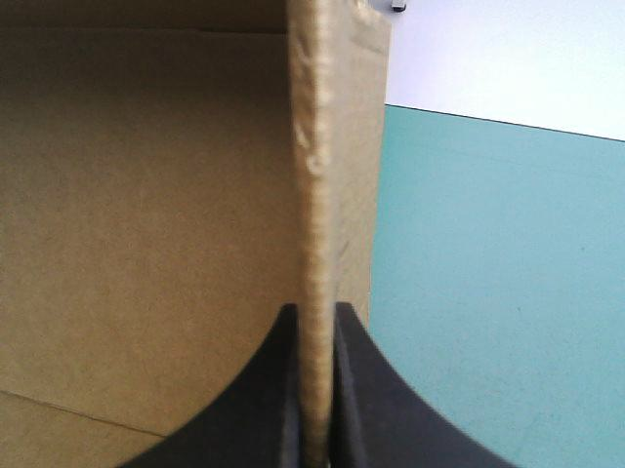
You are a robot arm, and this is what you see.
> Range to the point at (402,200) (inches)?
19.8 in
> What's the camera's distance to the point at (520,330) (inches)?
16.5 in
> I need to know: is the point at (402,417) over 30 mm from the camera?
Yes
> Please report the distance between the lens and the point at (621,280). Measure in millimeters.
430 mm
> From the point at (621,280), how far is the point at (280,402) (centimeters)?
45.1 cm
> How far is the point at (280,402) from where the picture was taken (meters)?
0.076 m
